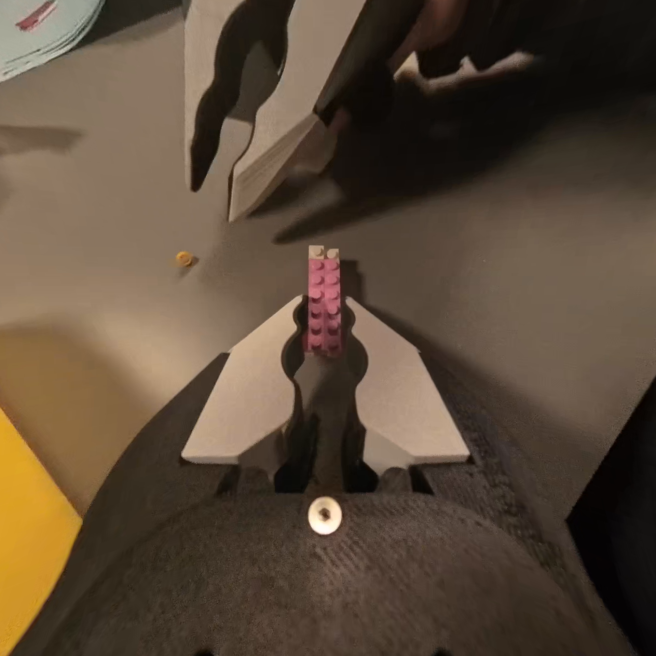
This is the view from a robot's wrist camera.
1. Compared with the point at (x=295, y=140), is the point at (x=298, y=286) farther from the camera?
yes
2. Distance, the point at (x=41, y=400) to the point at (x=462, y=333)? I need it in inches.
9.0in
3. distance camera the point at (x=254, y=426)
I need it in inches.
2.8in
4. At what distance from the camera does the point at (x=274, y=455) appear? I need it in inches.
2.7in
